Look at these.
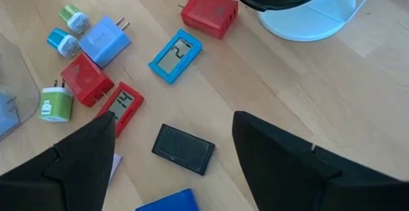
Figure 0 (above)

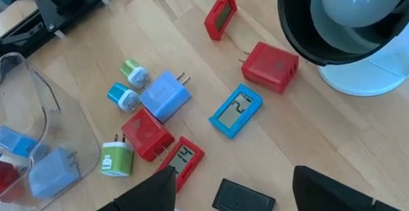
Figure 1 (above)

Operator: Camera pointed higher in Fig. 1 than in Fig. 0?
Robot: yes
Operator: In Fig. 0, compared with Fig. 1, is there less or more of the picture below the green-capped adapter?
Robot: more
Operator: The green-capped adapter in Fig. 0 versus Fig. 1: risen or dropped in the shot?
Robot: risen
